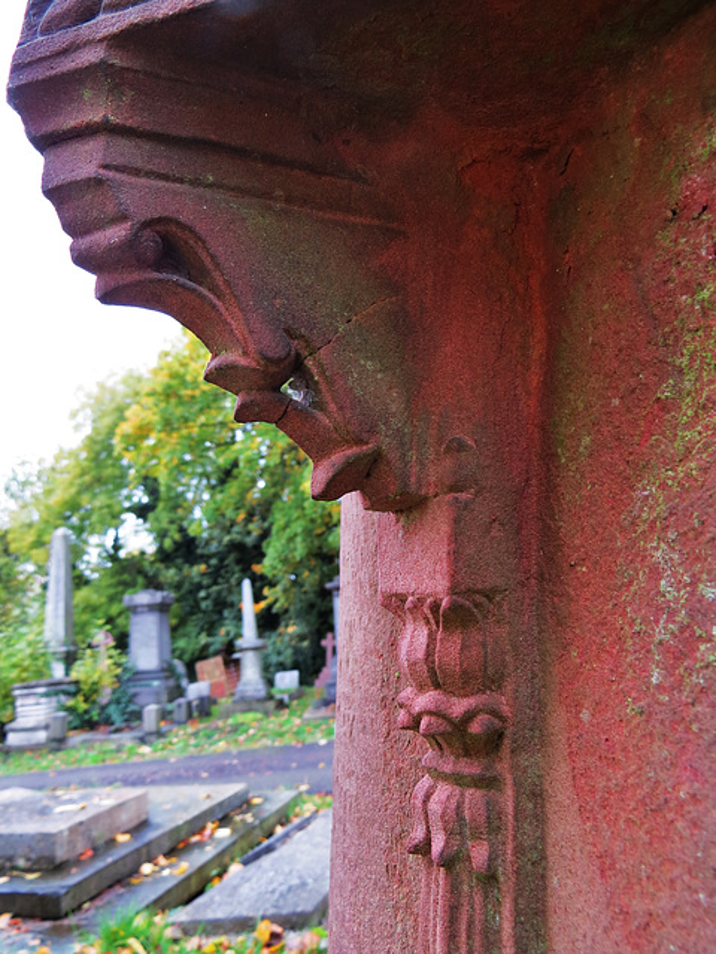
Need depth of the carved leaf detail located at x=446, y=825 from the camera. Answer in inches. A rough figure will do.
43 inches
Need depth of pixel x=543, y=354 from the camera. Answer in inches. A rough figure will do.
45 inches
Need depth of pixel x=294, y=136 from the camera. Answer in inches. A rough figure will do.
42 inches
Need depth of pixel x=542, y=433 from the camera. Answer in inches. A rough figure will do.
44 inches
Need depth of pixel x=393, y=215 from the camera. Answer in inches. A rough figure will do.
44 inches
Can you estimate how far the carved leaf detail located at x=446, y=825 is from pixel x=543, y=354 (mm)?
547 millimetres
